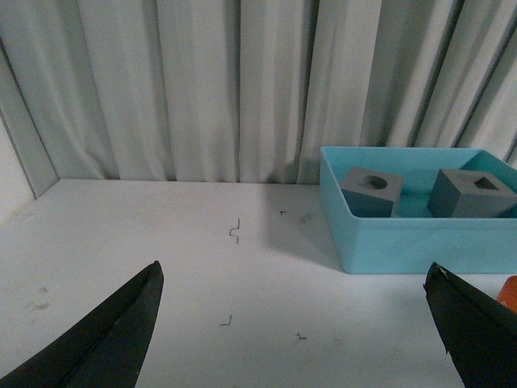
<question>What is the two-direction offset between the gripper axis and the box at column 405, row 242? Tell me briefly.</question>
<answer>Shift 0.183 m right and 0.190 m down.</answer>
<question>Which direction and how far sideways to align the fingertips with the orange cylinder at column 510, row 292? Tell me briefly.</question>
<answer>Roughly 0.253 m right.</answer>
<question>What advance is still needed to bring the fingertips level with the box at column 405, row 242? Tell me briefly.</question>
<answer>About 0.256 m along the axis.</answer>
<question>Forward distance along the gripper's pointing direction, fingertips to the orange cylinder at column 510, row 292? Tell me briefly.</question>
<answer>The orange cylinder at column 510, row 292 is 0.160 m ahead.</answer>
